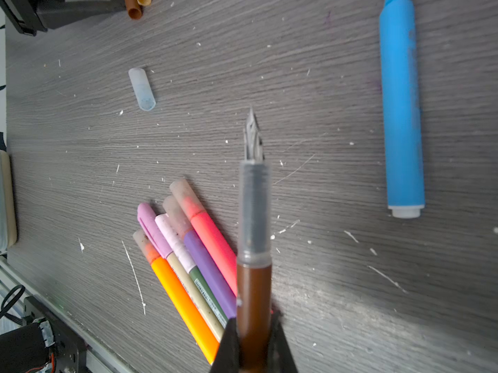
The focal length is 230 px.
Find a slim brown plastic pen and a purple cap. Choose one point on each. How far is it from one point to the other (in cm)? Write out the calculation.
Slim brown plastic pen: at (254, 260), depth: about 7.0 cm
Purple cap: at (145, 212), depth: about 22.1 cm
Offset in the image plane: about 10.2 cm
Depth offset = 22.1 - 7.0 = 15.1 cm
Straight-line distance = sqrt(offset in the image plane^2 + depth offset^2) = sqrt(10.2^2 + 15.1^2) = 18.2 cm
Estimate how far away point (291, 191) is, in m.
0.156
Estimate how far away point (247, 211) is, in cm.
7.0
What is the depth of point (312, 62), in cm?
14.7
